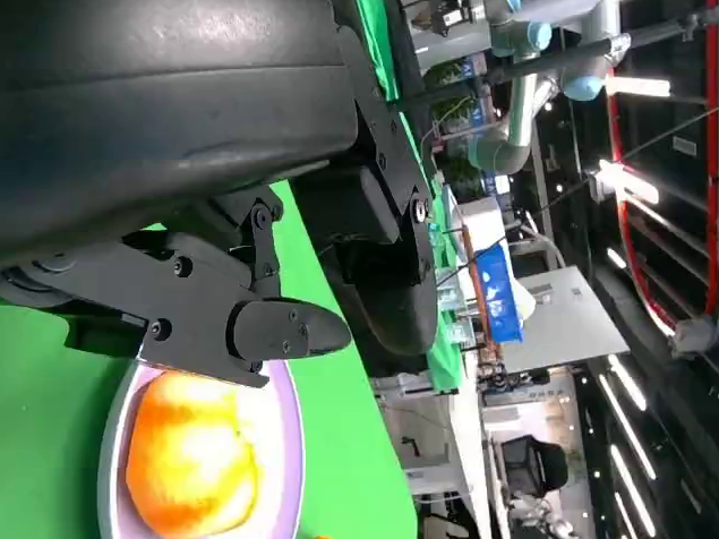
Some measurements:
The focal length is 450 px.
[request] Please report the distance between the lens and the spot at pixel (542,31). Reply in plain English.
[reply] I'd estimate 4.2 ft.
[request] What's the as-the-crow-flies distance from the bun at (189,460) to the spot at pixel (659,208)? Reply in plain English.
[reply] That's roughly 19.5 ft.
[request] Depth of the bun at (189,460) from the viewer? Reply in plain English.
[reply] 0.7 ft from the camera.
[request] Distance of the spot at pixel (633,233) from camera < 10 ft?
[reply] Nope
[request] Please tell me the depth of the spot at pixel (68,390) as seen from the camera. Reply in plain English.
[reply] The camera is 0.7 ft from the spot at pixel (68,390).
[request] Find the depth of the spot at pixel (659,208). Reply in plain English.
[reply] Somewhere near 16.3 ft.
[request] Check: the spot at pixel (519,28) nearer than 2 ft to camera?
[reply] Nope
